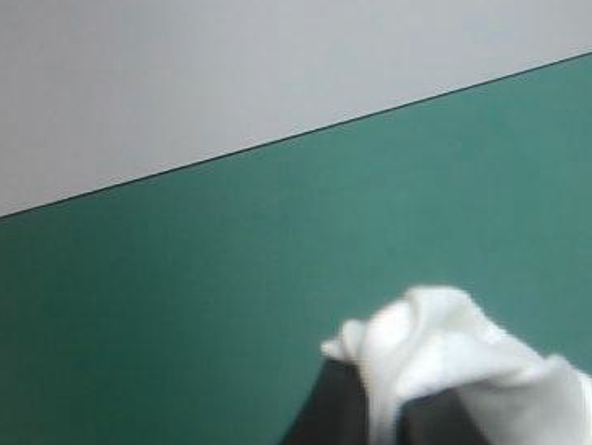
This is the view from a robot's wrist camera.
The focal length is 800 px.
The depth at point (240,54) is 61.1 cm.
Of point (384,132) and point (43,387), the one nearer the lens is point (43,387).
Behind point (167,334), at a greater camera distance, sits point (395,23), by 12.8 cm.
From the lens, point (574,18) is about 60.5 cm away.
The camera sees point (167,103) at a depth of 59.4 cm.
